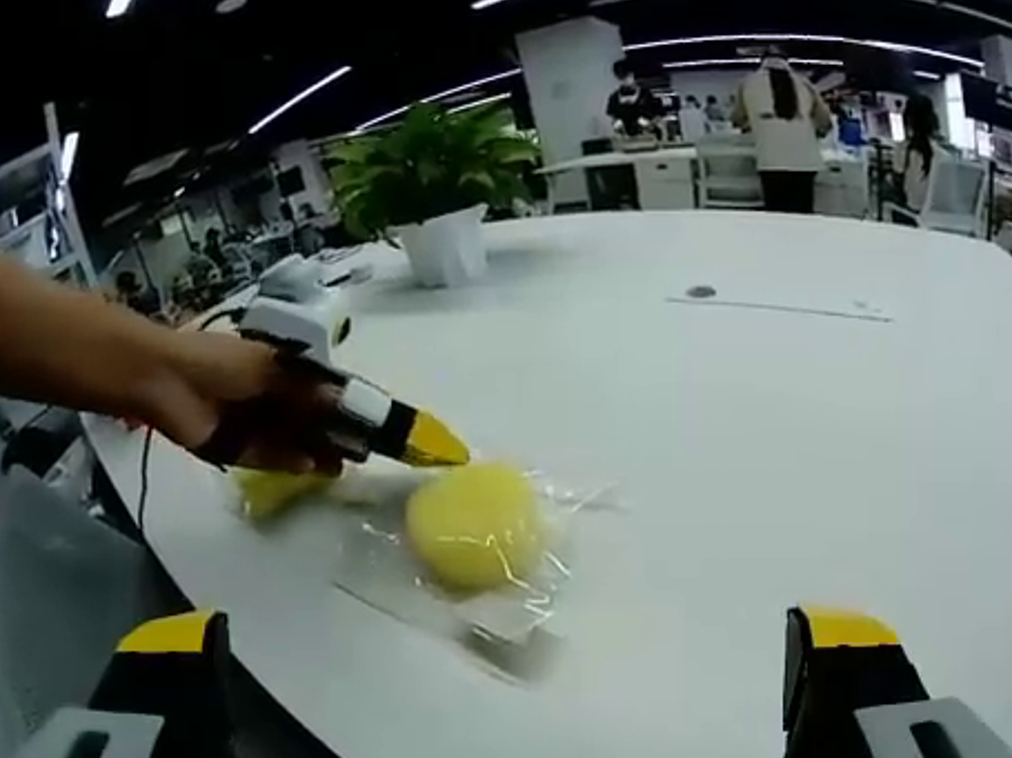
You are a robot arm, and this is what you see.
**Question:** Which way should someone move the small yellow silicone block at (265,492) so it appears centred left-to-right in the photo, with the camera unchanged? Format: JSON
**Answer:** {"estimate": "right"}

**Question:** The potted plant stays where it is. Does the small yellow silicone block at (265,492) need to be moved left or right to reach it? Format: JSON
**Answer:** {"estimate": "right"}

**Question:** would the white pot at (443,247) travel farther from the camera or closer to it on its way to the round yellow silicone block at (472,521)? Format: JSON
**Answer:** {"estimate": "closer"}

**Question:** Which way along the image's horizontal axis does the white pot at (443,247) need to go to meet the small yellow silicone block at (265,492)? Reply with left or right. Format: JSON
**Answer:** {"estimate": "left"}

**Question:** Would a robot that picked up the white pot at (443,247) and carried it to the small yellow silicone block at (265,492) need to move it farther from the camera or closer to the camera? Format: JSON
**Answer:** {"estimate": "closer"}

